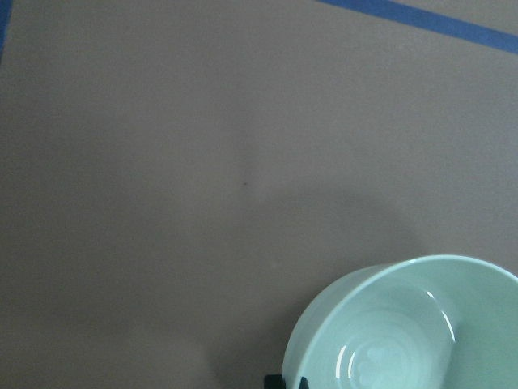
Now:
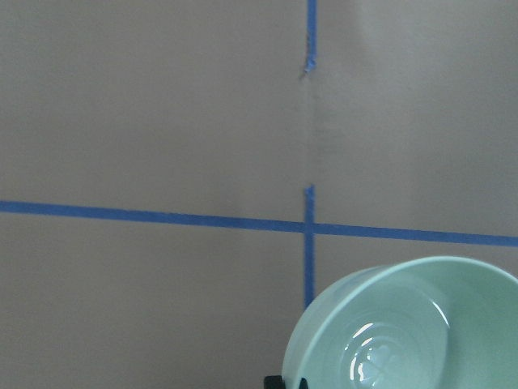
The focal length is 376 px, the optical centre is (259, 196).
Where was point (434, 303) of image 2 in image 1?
moved
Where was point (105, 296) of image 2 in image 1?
out of view
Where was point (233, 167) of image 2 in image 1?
out of view
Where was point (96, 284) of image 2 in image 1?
out of view
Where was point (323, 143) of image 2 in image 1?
out of view
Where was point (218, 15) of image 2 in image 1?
out of view
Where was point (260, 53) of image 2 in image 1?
out of view
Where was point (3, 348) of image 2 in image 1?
out of view
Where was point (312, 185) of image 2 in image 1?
out of view
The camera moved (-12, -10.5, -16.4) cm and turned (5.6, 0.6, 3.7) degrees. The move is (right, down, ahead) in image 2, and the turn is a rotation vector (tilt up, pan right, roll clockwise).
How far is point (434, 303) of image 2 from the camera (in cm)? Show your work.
In image 1: it moved, so can't triangulate
Depth by eye ~ 20.7 cm
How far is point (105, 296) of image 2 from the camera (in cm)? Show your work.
In image 1: out of view, so can't triangulate
Depth by eye ~ 30.9 cm
